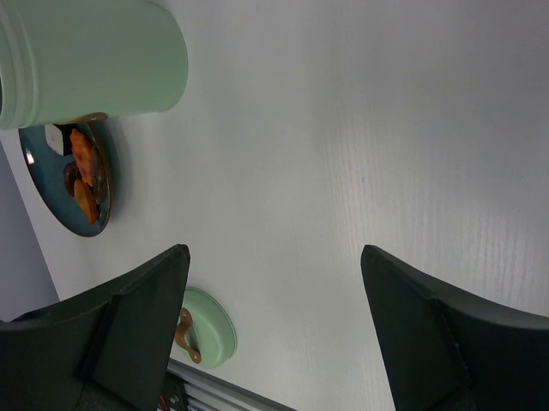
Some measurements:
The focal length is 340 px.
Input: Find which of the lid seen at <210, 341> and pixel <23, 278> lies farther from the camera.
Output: Pixel <23, 278> is further.
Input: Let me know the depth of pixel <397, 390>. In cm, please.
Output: Approximately 10.6 cm.
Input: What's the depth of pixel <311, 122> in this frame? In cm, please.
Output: Pixel <311, 122> sits about 27.4 cm away.
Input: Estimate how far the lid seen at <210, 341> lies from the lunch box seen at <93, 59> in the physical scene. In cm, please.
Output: I'd say 32.2 cm.
